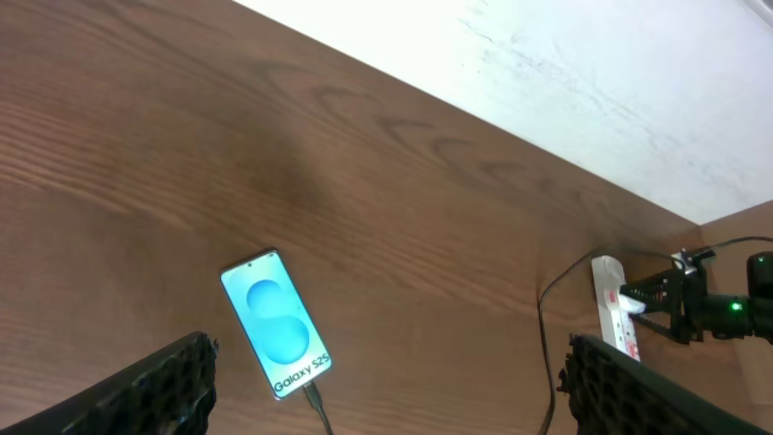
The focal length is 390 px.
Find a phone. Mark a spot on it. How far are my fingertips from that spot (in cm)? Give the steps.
Where the fingertips would meet: at (385, 356), depth ~ 9.5 cm
Phone: at (283, 336), depth ~ 42.0 cm
Ahead = object depth - fingertip depth = 42.0 - 9.5 = 32.5 cm
Right of the fingertips ~ -11.3 cm
Down from the fingertips ~ 9.3 cm
Straight-line distance = sqrt(ahead**2 + right**2 + down**2) = sqrt(32.5**2 + (-11.3)**2 + 9.3**2) = 35.6 cm
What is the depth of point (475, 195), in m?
0.648
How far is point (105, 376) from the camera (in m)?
0.345
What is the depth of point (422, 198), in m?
0.591
